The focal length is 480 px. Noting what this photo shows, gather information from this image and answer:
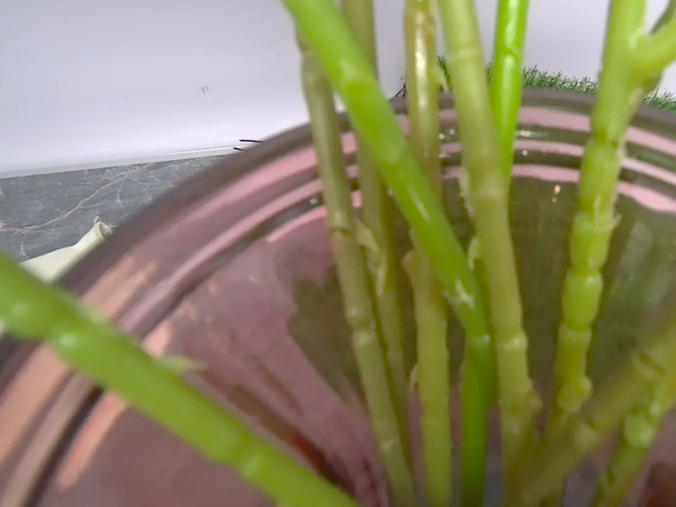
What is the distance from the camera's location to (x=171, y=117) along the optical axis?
0.490 metres

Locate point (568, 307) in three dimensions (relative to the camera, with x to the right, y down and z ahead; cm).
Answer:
(3.1, 0.7, 6.1)

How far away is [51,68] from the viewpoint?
465 millimetres

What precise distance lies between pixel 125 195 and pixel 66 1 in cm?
14.2

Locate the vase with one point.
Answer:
(125, 472)

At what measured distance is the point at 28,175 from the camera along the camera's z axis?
494 mm

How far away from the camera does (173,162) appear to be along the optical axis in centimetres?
47.4

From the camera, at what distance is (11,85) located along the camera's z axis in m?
0.474

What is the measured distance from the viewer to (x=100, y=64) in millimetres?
463

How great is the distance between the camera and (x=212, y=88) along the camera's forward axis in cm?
47.4

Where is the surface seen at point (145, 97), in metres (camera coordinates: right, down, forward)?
(-0.156, -0.128, 0.480)

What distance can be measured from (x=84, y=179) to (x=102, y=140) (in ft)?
0.152

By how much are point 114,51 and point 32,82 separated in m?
0.068

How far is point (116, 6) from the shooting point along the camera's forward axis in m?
0.435
